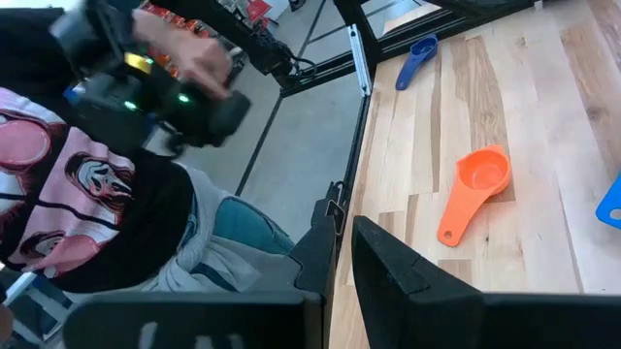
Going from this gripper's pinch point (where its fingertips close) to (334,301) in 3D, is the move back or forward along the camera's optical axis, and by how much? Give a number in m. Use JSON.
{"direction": "forward", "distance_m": 0.315}

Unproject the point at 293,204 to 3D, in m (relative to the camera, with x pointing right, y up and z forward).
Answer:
(-0.133, -0.168, 1.928)

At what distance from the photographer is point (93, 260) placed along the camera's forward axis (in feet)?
1.491

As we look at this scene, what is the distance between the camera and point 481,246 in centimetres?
36.5

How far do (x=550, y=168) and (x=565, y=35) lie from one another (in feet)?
0.850

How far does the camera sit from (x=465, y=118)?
493mm

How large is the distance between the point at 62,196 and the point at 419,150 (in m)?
0.523

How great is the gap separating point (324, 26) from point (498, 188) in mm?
3657

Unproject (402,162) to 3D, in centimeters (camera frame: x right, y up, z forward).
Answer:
(14.1, 2.3, 51.0)

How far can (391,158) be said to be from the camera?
527 mm

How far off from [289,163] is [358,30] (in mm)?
1572

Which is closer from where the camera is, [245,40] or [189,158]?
[245,40]

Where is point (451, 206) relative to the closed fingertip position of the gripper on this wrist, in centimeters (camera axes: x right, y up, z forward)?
(16.0, -2.0, 28.2)

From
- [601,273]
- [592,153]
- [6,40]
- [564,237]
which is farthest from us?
[6,40]

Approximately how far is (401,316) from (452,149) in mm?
455

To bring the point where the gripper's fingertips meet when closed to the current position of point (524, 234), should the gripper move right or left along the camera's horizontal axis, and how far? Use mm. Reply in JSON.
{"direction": "right", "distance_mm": 224}

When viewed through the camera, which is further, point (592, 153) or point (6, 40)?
point (6, 40)

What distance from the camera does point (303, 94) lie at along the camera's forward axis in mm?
2724

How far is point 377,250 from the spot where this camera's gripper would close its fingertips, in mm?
32

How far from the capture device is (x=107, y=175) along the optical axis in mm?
462

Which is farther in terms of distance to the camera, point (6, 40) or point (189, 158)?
point (189, 158)

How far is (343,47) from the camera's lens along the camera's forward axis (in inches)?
118.57

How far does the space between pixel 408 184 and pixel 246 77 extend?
3.663 metres

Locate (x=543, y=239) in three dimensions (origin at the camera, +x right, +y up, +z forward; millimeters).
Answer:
(247, -68, 335)

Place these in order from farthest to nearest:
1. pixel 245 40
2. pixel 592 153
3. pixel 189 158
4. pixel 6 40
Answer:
pixel 189 158
pixel 245 40
pixel 6 40
pixel 592 153

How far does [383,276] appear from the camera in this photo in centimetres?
7.2

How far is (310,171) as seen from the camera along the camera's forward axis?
79.65 inches
